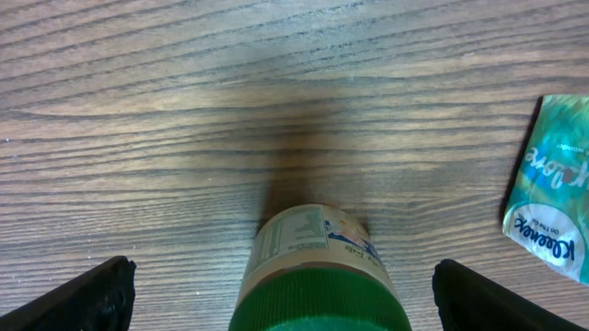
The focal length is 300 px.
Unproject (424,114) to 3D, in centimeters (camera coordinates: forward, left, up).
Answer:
(15.0, -6.7, 2.5)

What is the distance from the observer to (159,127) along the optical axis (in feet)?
0.50

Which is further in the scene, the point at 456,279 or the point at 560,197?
the point at 560,197

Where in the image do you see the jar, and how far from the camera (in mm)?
(317,275), 96 mm

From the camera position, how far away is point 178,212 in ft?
0.54

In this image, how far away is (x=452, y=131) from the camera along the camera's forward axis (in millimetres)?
151

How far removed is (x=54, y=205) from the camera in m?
0.16

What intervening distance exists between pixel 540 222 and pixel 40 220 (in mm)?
258

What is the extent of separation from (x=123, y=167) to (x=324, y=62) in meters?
0.12

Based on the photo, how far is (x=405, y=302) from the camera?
17.6cm

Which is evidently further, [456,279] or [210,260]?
[210,260]

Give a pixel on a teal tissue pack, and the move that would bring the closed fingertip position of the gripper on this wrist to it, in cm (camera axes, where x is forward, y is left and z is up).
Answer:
(552, 188), offset (3.8, -11.7, 2.4)

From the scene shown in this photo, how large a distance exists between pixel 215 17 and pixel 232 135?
0.06m

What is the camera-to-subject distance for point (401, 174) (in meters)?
0.16

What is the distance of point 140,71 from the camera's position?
0.15m

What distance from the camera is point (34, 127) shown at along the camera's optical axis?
15.3 cm

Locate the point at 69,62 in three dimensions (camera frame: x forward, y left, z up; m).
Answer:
(0.145, 0.109, 0.050)

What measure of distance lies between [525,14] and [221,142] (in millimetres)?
158
